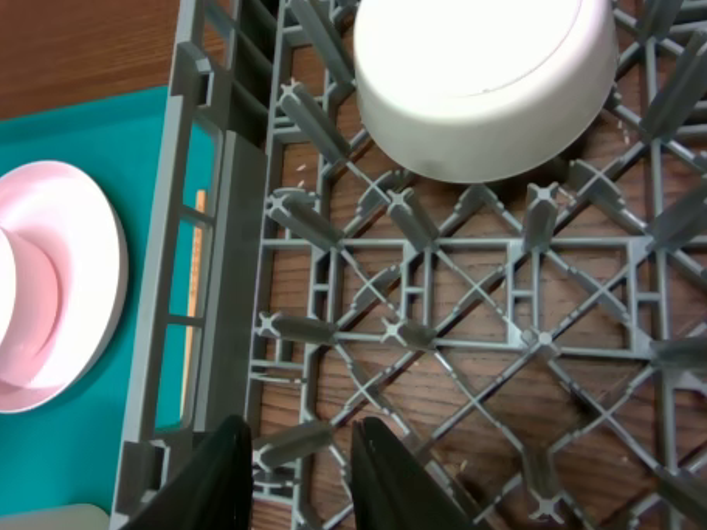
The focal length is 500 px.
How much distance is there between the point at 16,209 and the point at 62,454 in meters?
0.195

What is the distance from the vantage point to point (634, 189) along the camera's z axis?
254mm

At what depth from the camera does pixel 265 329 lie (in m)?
0.203

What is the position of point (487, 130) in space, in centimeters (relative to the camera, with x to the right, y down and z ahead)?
(5.2, -5.3, 20.3)

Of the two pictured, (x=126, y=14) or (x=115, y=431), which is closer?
(x=115, y=431)

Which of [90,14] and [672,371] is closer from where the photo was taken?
[672,371]

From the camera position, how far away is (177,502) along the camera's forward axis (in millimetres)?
59

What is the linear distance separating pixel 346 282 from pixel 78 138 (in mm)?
260

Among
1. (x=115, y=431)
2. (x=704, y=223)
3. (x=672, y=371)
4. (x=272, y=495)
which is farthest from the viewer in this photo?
(x=115, y=431)

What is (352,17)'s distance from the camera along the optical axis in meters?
0.314

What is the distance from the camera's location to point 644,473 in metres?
0.231

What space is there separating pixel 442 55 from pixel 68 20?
0.382m

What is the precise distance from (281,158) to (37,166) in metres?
0.200

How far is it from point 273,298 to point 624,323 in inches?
7.15

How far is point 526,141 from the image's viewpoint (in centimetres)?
21.1

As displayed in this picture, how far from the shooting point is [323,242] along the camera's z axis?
10.43 inches

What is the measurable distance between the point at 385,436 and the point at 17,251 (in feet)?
1.133

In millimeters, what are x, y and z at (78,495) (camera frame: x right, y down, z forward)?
(-182, 153, 315)

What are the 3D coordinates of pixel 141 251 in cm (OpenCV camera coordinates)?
(-14.8, -0.9, 33.7)

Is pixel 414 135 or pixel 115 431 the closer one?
pixel 414 135

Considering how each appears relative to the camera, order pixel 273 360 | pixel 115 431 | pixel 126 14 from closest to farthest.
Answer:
1. pixel 273 360
2. pixel 115 431
3. pixel 126 14

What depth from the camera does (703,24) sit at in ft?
0.827

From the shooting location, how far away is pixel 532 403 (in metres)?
0.248
